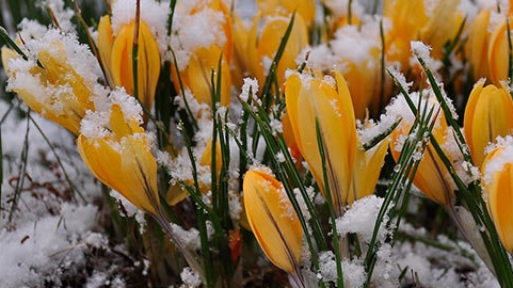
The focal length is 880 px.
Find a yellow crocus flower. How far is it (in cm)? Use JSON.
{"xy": [324, 131], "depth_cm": 26.7}
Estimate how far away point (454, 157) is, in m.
0.280
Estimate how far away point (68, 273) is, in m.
0.342
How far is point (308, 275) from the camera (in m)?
0.289
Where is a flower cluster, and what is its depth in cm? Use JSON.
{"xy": [377, 132], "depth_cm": 27.7}
